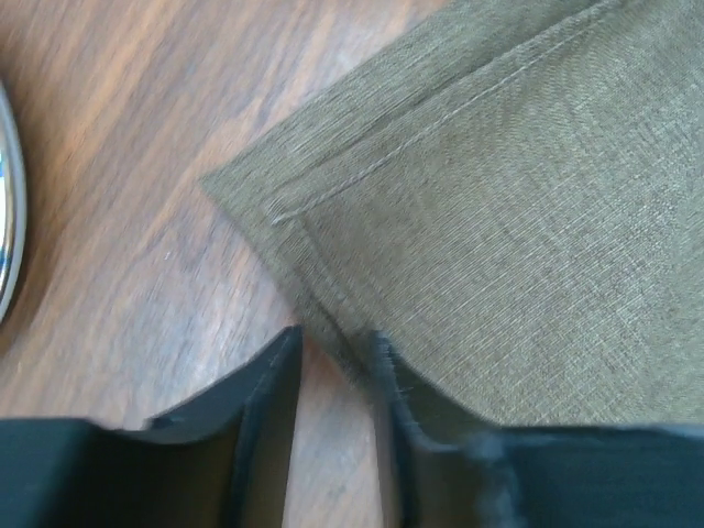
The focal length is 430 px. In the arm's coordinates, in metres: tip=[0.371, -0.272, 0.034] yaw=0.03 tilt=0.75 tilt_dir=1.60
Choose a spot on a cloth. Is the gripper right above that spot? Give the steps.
Cloth: pixel (487, 198)
Where the gripper would land: (336, 330)
Offset right in the picture ≈ 0.055 m
Offset up in the picture ≈ 0.049 m
Picture right, in the arm's axes = (cos(yaw), sin(yaw)) = (cos(0.03), sin(0.03)) = (1.000, 0.030)
Picture up, in the arm's axes = (-sin(yaw), cos(yaw)) = (-0.030, 1.000)
Move = offset right * picture right + offset up * picture up = 0.055 * (1.000, 0.030) + 0.049 * (-0.030, 1.000) = (0.054, 0.051) m
Goal = tip + move = (0.371, -0.272) + (0.054, 0.051) = (0.425, -0.221) m
Distance to move = sqrt(0.054^2 + 0.051^2) = 0.074 m
Lined up (within 0.02 m)? 0.074 >= 0.02, so no
